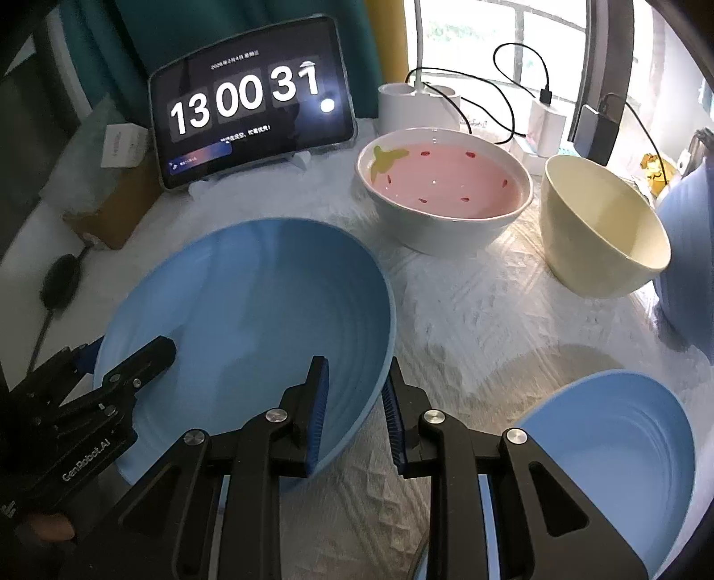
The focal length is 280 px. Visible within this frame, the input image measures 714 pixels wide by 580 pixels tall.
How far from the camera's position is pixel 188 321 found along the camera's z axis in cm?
17.0

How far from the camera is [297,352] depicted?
0.15 meters

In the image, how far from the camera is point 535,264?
174mm

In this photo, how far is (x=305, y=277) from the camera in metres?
0.17

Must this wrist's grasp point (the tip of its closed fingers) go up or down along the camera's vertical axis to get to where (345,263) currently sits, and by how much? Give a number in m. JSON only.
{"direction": "up", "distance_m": 0.052}

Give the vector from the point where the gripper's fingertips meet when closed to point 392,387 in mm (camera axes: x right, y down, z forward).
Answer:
(13, -1, -34)

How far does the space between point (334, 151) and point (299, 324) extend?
21.8cm

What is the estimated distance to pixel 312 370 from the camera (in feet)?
0.35

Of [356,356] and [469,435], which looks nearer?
[469,435]

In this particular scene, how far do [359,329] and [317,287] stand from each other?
0.04 m

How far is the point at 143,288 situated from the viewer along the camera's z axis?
0.16 metres

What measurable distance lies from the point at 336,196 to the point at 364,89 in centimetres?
17.3

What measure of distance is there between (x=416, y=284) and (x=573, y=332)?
11.8 cm

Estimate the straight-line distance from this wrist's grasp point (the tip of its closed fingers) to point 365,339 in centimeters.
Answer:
1.4

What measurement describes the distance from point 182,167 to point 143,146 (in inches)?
2.74

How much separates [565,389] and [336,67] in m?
0.34

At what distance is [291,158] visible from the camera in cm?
27.8

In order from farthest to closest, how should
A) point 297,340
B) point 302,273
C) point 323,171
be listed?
1. point 323,171
2. point 302,273
3. point 297,340

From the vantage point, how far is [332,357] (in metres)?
0.14

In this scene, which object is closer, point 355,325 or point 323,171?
point 355,325

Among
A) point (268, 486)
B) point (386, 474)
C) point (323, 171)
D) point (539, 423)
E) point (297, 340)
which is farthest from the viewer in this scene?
point (323, 171)

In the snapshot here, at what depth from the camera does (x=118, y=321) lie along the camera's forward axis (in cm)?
14.4

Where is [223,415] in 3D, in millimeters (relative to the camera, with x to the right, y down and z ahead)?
(-74, 71, 132)

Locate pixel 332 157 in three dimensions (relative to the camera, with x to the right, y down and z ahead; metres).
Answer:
(-0.023, -0.147, 0.277)

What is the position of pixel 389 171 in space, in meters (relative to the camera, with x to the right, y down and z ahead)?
(0.028, -0.094, 0.201)

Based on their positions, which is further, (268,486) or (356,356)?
(356,356)

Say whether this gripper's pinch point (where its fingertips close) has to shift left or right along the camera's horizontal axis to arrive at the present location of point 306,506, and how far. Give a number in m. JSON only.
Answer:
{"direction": "left", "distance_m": 0.025}
